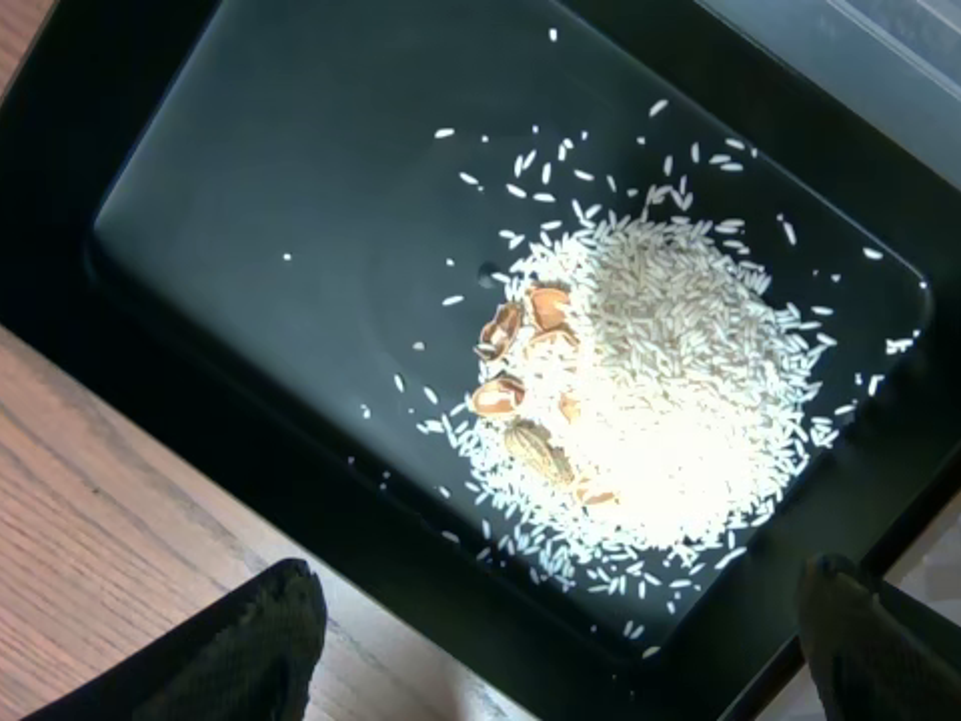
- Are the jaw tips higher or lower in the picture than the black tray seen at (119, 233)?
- lower
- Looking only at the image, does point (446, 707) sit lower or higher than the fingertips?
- lower
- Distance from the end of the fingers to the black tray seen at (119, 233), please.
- 0.214 meters
